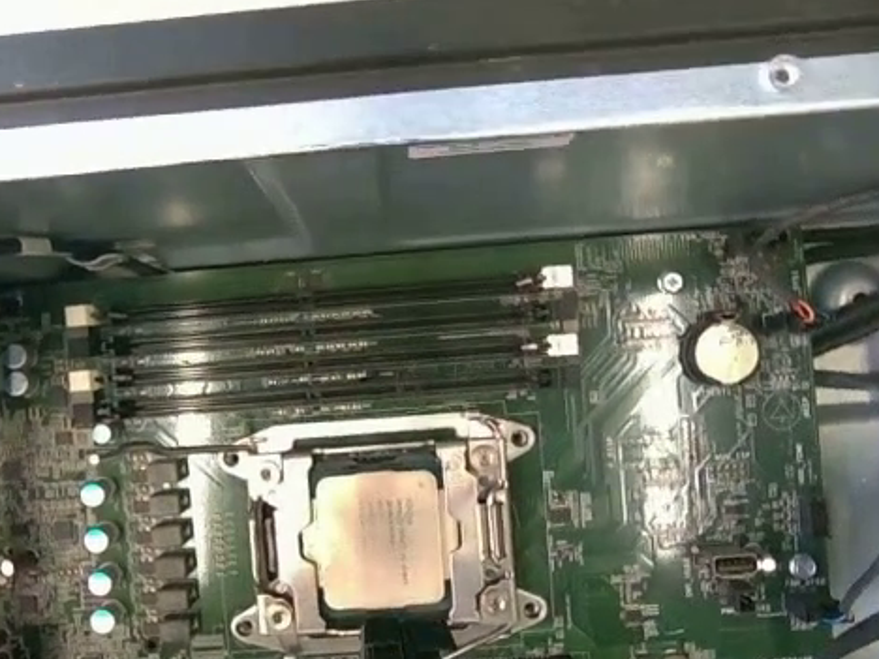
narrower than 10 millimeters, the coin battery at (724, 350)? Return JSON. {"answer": false}
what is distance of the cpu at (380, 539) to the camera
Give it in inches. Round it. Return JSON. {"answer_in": 9}
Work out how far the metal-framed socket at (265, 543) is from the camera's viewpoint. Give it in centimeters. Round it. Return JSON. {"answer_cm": 24}
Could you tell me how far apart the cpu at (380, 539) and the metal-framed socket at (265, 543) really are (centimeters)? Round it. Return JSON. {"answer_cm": 4}
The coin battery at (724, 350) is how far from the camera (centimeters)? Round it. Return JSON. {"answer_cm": 24}
